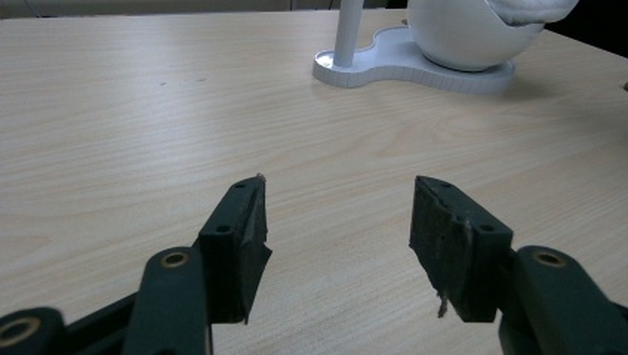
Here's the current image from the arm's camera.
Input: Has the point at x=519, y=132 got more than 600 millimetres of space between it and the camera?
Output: No.
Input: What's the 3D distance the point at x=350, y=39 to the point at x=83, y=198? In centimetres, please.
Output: My estimate is 24.8 centimetres.
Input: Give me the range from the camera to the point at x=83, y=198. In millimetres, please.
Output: 175 millimetres.
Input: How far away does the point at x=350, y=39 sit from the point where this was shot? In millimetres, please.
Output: Around 300 millimetres.
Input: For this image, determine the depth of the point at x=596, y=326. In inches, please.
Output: Close to 1.9 inches.
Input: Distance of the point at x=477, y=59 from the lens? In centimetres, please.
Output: Somewhere near 31.4 centimetres.
